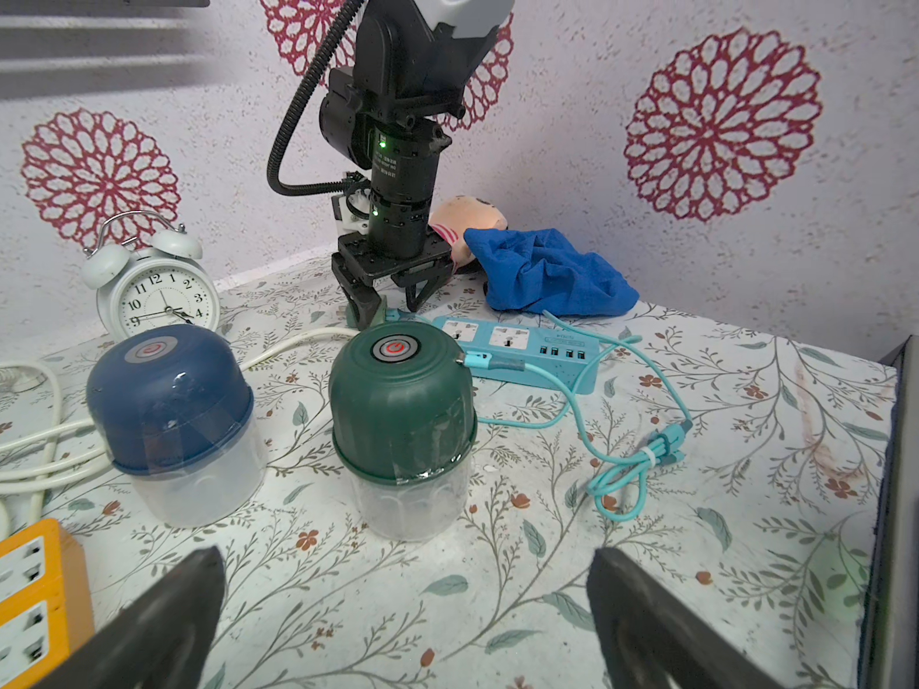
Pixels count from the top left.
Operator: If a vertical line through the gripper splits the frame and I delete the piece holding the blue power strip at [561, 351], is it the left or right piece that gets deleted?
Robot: Right.
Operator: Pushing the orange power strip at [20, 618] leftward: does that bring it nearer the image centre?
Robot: No.
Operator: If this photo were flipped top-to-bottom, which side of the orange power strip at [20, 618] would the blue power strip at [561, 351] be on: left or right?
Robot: Right.
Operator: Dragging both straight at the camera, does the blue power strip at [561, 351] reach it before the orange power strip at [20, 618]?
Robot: No.
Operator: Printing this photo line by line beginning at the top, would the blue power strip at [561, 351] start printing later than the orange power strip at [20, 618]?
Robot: No.
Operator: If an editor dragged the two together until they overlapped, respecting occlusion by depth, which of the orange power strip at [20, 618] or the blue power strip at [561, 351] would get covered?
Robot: The blue power strip.
